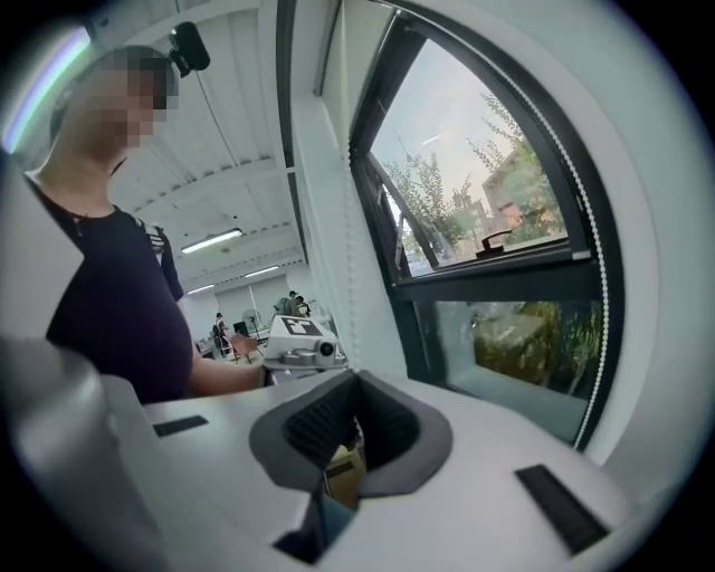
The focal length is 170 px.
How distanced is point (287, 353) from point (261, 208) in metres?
3.087

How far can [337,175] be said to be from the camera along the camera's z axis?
30.67 inches

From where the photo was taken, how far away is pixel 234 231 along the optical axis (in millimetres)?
2304

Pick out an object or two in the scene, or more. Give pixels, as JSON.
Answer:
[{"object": "cardboard box", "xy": [341, 474]}]

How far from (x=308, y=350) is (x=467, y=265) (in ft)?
1.409

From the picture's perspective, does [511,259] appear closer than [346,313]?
Yes

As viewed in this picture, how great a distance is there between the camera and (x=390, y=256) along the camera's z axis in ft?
2.617

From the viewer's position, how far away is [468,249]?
612 millimetres

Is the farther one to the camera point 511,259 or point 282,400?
point 511,259

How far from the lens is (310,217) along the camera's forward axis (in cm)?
170.6

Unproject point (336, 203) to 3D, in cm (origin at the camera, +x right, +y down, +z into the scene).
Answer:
(-11.2, -41.5, 77.1)

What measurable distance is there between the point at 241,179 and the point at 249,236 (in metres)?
1.874

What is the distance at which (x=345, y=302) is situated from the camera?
766 mm

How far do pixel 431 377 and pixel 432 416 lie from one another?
996 millimetres

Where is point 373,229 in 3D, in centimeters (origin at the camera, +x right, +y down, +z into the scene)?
(6.9, -28.9, 79.9)

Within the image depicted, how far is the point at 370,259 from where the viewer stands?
0.804m

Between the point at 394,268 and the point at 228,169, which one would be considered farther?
the point at 228,169

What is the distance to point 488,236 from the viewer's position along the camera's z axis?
1.660 ft
